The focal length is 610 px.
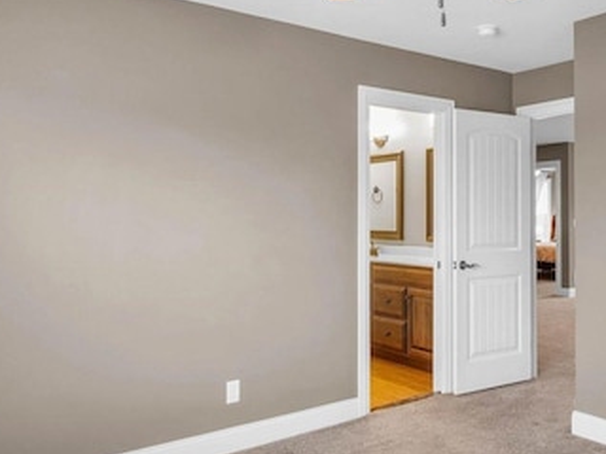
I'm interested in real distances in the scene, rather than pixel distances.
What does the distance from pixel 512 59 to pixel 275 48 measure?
1829mm

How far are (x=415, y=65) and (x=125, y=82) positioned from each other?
198 cm

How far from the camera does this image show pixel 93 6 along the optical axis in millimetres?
3170

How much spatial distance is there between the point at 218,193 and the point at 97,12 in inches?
43.0

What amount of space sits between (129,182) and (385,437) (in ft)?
6.65

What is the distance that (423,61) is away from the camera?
4235 mm

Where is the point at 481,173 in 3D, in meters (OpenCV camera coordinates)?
(1.34, -0.40, 4.39)

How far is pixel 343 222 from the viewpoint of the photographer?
12.9 ft

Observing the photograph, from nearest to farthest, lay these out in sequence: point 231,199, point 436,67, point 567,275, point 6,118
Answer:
point 6,118 → point 231,199 → point 436,67 → point 567,275

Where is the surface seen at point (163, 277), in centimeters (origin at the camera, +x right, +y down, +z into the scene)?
(-70, 25, 337)

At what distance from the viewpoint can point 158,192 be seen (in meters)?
3.34

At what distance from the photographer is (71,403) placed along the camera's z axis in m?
3.17

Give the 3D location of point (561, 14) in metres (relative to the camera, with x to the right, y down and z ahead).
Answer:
(1.49, -1.23, 3.29)

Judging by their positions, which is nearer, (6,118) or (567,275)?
(6,118)

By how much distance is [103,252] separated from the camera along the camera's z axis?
322cm

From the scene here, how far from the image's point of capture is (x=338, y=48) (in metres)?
3.87

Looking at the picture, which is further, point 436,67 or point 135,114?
point 436,67

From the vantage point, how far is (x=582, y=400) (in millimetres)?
3473

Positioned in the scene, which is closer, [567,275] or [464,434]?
[464,434]

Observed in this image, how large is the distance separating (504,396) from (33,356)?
298 cm

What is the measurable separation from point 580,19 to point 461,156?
1280 mm

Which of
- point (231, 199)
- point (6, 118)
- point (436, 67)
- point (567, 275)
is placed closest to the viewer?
point (6, 118)

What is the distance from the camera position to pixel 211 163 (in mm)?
3480
